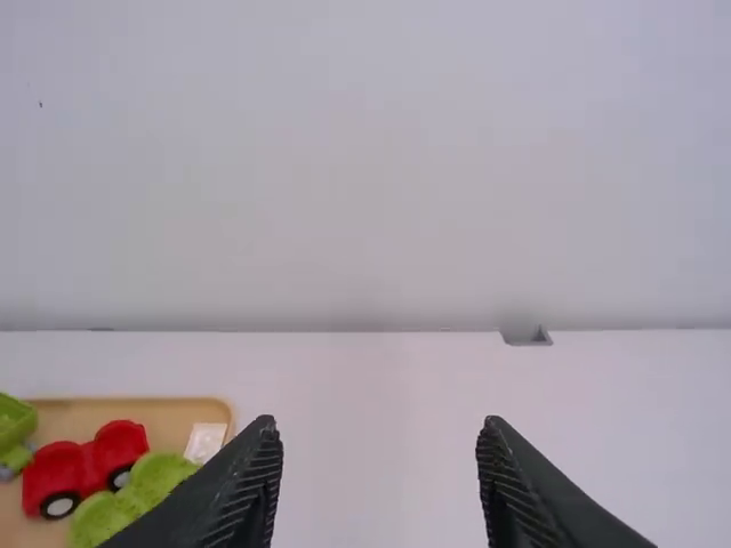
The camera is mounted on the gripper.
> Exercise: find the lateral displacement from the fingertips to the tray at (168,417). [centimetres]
left by 21.5cm
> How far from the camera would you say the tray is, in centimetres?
45.9cm
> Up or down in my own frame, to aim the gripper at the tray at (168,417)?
down
